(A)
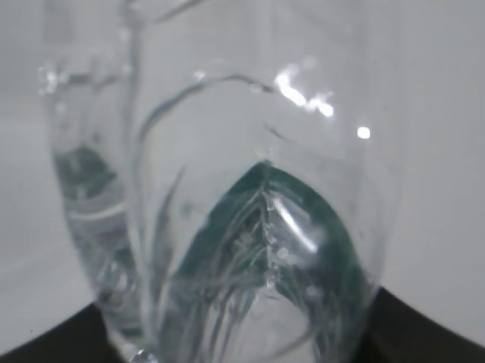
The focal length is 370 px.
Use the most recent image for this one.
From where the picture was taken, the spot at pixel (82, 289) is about 0.27 m away.
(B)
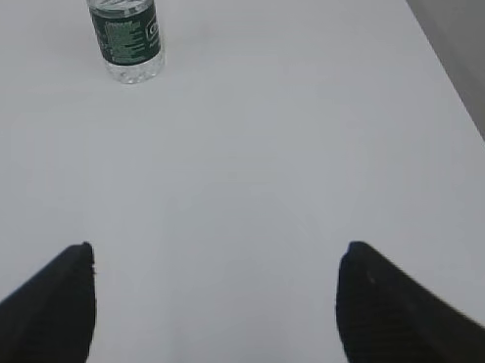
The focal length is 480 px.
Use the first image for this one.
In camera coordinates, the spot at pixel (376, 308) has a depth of 0.08 m.
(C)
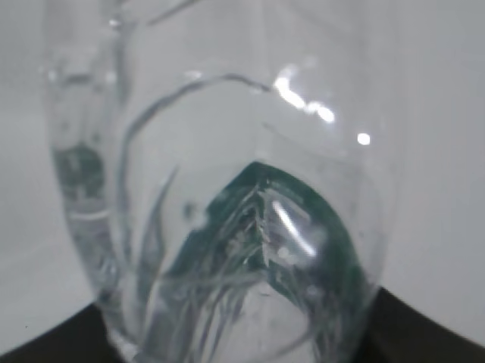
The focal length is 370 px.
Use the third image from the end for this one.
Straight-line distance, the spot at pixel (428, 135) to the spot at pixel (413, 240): 0.10 m.
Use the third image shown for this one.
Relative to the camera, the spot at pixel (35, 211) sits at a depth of 0.22 m.
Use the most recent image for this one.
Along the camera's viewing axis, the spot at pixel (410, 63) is 0.36 m out.
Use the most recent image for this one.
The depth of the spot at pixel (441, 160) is 0.36 m.
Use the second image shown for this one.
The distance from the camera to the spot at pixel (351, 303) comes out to 0.11 m.
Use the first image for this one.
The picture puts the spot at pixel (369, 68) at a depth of 0.34 m.
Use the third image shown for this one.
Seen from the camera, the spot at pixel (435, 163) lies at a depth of 0.36 m.
